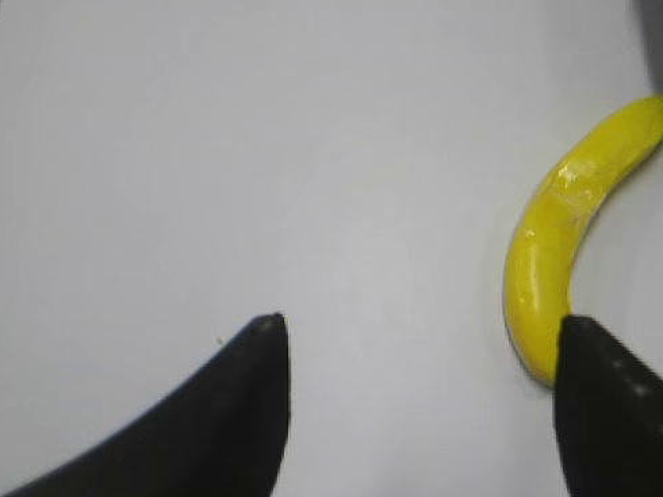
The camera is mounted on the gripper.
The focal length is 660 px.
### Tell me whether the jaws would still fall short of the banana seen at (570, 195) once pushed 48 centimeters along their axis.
no

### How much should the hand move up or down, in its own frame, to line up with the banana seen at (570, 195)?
down 6.3 centimeters

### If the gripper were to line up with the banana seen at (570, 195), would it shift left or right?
right

